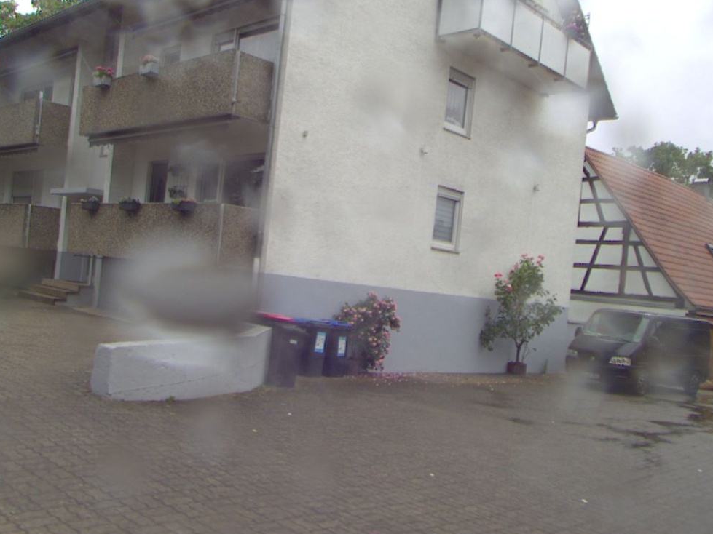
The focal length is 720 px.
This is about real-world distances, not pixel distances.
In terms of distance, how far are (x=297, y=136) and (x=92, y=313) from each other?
22.9 ft

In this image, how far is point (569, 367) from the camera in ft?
61.5

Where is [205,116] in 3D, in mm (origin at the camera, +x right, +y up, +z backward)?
(-2880, 2744, -13611)

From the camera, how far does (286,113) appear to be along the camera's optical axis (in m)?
13.6

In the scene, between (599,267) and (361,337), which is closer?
(361,337)

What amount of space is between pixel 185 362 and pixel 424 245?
9.63 metres

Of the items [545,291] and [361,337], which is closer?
[361,337]

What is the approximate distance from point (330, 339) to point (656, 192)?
75.1ft

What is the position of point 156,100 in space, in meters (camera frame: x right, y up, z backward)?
(-4.16, 3.34, -14.86)

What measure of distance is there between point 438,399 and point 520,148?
8887 millimetres

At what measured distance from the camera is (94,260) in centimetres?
1821

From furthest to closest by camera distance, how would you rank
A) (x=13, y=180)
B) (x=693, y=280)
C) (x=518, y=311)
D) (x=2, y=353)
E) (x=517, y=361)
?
(x=693, y=280) > (x=13, y=180) > (x=517, y=361) > (x=518, y=311) > (x=2, y=353)

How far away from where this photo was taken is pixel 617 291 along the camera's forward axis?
90.7 ft

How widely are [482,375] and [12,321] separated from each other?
451 inches

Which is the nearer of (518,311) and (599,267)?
(518,311)

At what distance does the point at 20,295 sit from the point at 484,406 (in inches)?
552

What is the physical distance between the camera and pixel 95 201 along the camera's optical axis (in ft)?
52.9

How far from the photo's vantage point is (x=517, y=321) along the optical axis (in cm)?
1992

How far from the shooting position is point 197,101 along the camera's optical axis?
45.4 ft

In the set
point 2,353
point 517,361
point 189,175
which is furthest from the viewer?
point 517,361

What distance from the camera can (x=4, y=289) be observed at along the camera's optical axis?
21.9 meters

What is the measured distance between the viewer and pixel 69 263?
1975cm

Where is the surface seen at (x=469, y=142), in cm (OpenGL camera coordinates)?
(278, 296, -1789)
